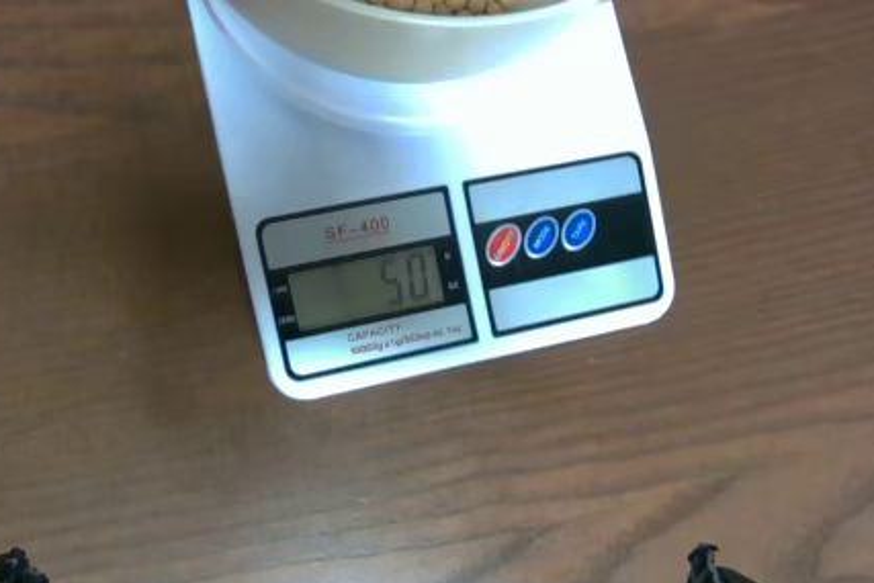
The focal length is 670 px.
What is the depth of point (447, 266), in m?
0.230
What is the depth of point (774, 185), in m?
0.269
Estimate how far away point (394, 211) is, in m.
0.227
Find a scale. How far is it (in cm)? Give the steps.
Pixel: (449, 215)
Edges: (232, 203), (640, 115)
Span in the image = √((640 - 232)² + (203 - 115)²) = 417 px
Physical span ≈ 14.9 cm
Depth = focal length × physical span / span in the image = 670 × 14.9 / 417 = 23.9 cm
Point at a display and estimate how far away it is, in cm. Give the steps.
Pixel: (379, 285)
Edges: (292, 302), (439, 273)
Span in the image = √((439 - 292)² + (302 - 273)²) = 150 px
Physical span ≈ 5.1 cm
Depth = focal length × physical span / span in the image = 670 × 5.1 / 150 = 22.8 cm
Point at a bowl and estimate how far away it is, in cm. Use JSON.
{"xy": [375, 41], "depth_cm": 16.0}
